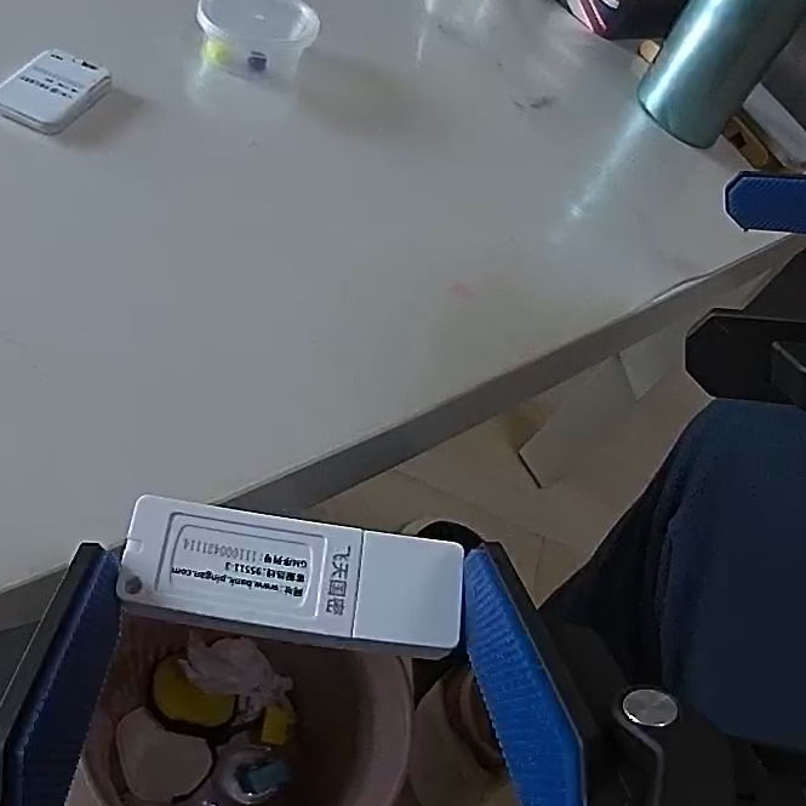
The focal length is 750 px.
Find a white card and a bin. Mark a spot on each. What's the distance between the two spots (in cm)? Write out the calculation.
White card: at (293, 576), depth ~ 12.0 cm
Bin: at (246, 753), depth ~ 56.8 cm
Difference in the image plane ~ 28.1 cm
Depth difference = 56.8 - 12.0 = 44.8 cm
Distance = sqrt(difference in the image plane**2 + depth difference**2) = sqrt(28.1**2 + 44.8**2) = 52.9 cm
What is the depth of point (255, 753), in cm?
56.8
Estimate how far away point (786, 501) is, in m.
0.238
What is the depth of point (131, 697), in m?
0.559
